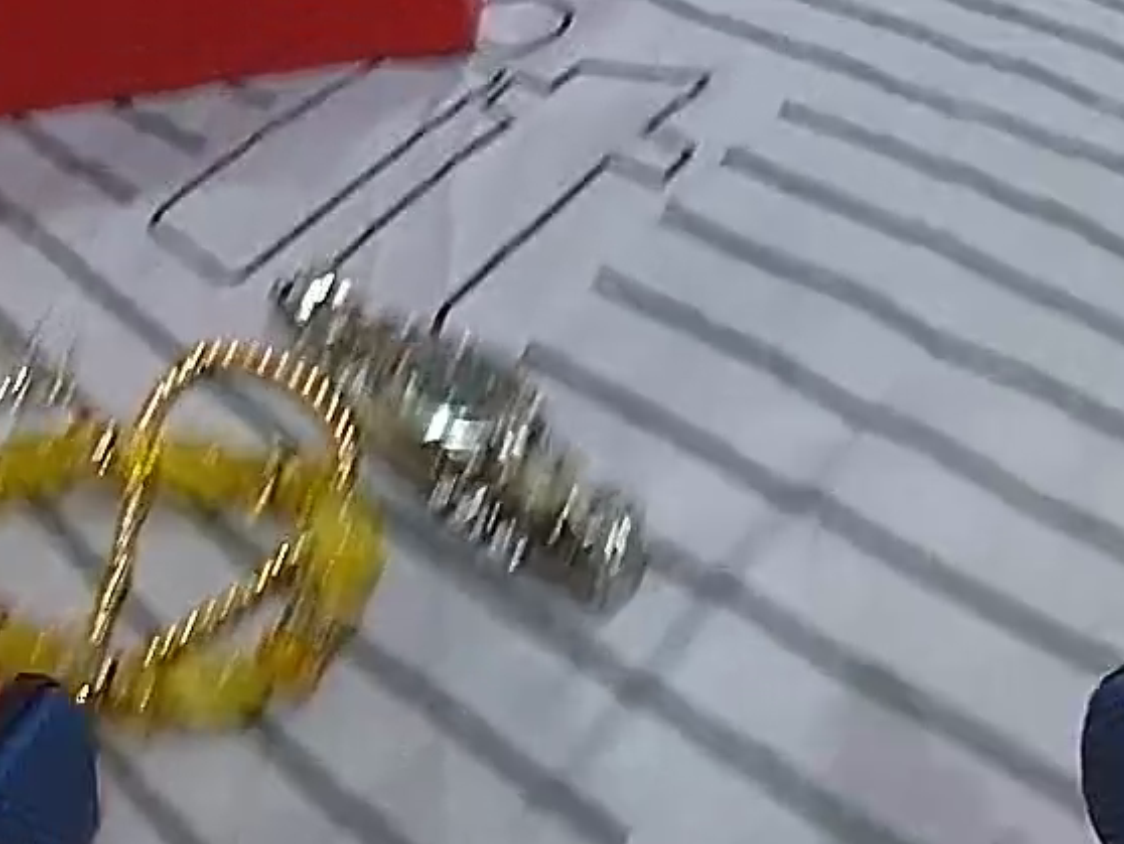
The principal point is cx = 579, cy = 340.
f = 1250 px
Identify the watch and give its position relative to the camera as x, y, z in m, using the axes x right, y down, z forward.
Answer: (-0.018, 0.016, 0.188)
